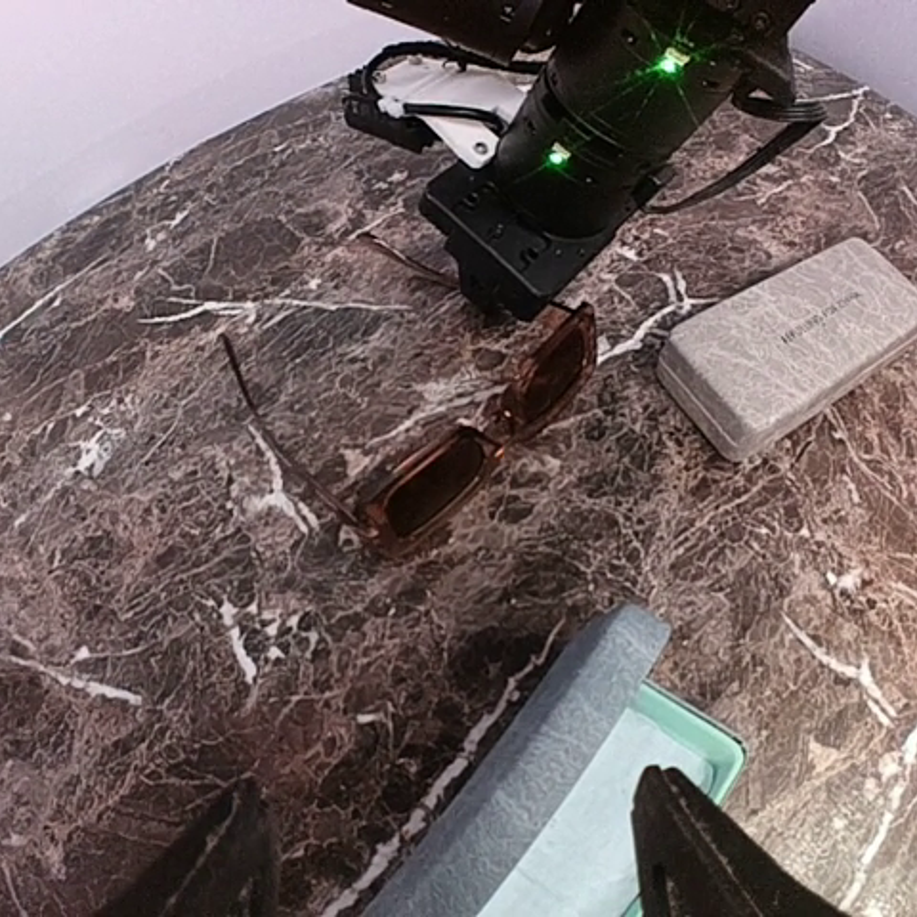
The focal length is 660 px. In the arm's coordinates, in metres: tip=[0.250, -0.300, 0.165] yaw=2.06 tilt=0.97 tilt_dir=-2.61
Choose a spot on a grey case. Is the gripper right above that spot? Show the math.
Grey case: pixel (761, 362)
Where the gripper would land: (473, 813)
Gap right in the image ~ 0.135 m
Gap up in the image ~ 0.176 m
Image right, in the arm's axes = (cos(yaw), sin(yaw)) = (cos(2.06), sin(2.06)) = (-0.470, 0.883)
Image up, in the arm's axes = (-sin(yaw), cos(yaw)) = (-0.883, -0.470)
Move = gap right * image right + gap up * image up = 0.135 * (-0.470, 0.883) + 0.176 * (-0.883, -0.470) = (-0.219, 0.036) m
Target = tip + move = (0.250, -0.300) + (-0.219, 0.036) = (0.031, -0.264) m
Length of the move = sqrt((-0.219)**2 + 0.036**2) = 0.222 m
Lined up (within 0.02 m)? 0.222 >= 0.02, so no
